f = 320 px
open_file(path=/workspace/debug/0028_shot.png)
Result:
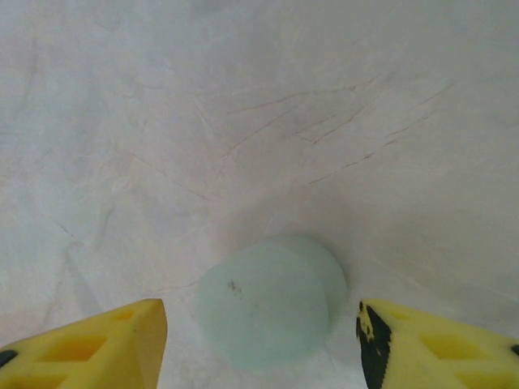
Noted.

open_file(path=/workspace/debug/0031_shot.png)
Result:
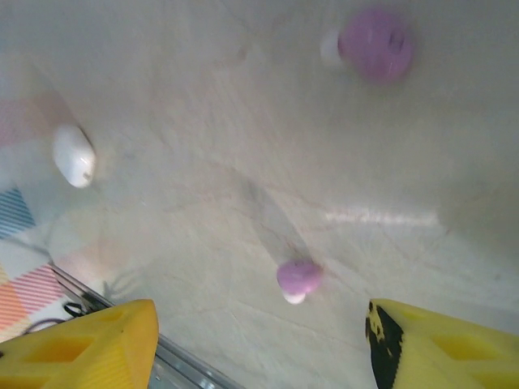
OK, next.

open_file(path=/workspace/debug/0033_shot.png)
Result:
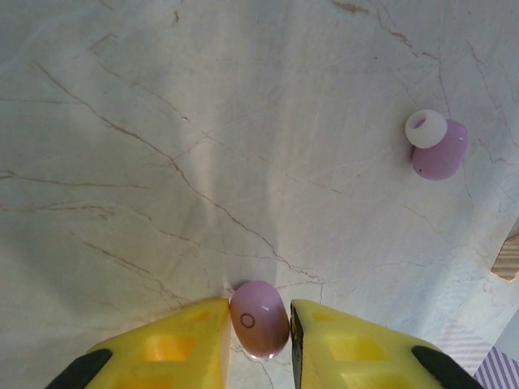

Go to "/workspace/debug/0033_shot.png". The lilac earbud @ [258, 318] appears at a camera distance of 86 mm.
